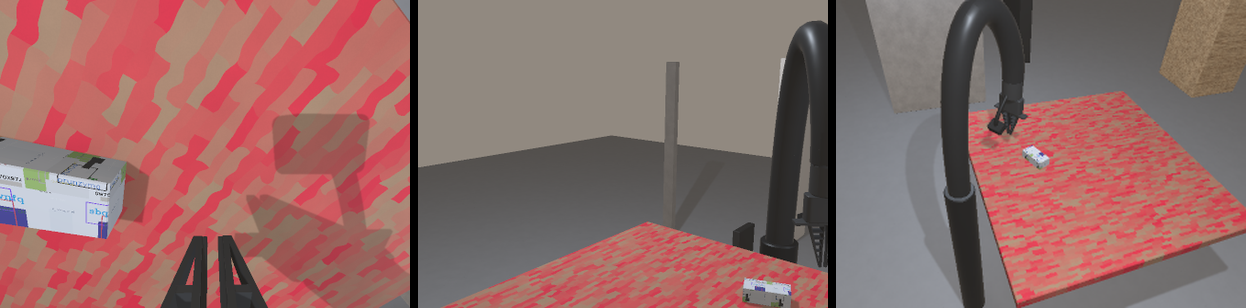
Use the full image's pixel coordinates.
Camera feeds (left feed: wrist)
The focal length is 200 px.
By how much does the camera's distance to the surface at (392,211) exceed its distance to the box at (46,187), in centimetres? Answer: 4.9
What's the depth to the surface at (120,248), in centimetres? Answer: 17.4
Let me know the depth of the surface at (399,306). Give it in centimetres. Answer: 135.4
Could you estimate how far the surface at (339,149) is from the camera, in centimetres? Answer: 13.8
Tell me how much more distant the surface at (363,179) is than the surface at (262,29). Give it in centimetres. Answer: 4.0
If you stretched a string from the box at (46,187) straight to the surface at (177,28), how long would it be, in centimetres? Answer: 11.2
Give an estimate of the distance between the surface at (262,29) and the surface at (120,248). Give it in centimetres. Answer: 19.2
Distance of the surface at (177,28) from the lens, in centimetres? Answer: 10.7
